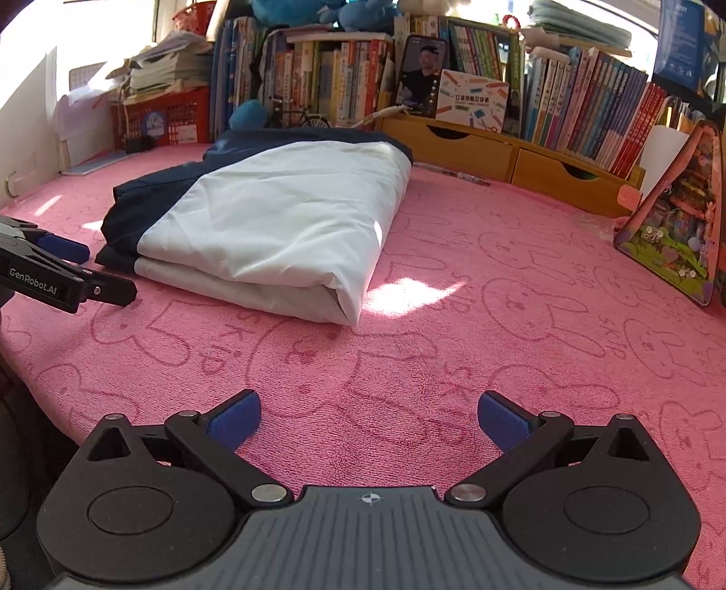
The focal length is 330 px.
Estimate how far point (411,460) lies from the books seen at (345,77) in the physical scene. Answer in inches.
25.7

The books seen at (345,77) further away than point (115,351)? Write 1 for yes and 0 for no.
1

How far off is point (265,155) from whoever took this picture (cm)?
30.0

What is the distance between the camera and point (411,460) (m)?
0.144

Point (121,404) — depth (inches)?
5.5

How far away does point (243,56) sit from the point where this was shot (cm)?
50.9

